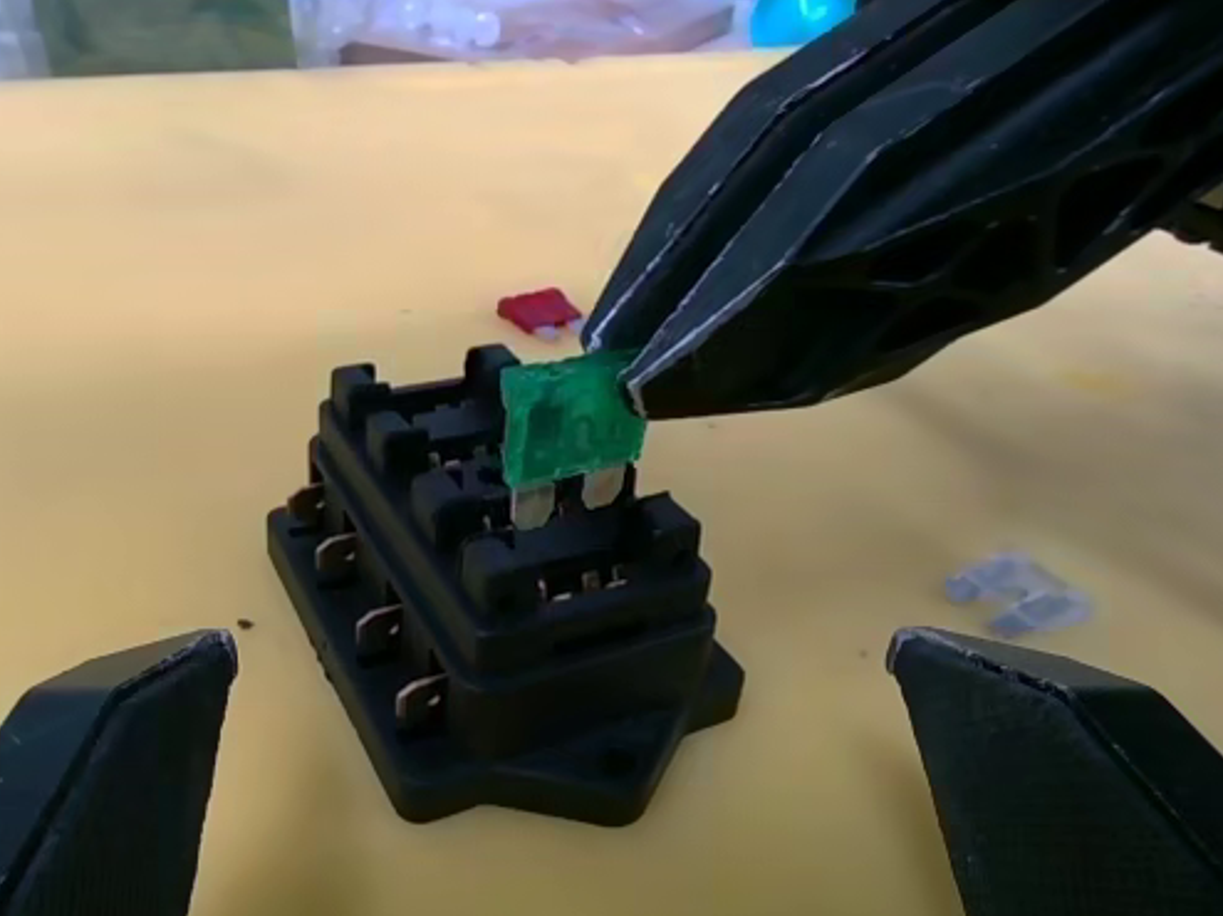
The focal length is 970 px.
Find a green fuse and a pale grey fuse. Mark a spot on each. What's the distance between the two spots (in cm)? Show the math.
Green fuse: at (568, 422), depth: about 10.4 cm
Pale grey fuse: at (1011, 580), depth: about 17.0 cm
Gap in the image plane: about 8.6 cm
Depth gap = 17.0 - 10.4 = 6.6 cm
Total distance = sqrt(gap in the image plane^2 + depth gap^2) = sqrt(8.6^2 + 6.6^2) = 10.8 cm
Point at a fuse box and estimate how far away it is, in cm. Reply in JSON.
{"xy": [498, 612], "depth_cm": 11.5}
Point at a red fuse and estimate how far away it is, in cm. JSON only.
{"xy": [540, 313], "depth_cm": 24.2}
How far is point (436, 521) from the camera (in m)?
0.121
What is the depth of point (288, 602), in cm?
15.7
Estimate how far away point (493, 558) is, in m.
0.113
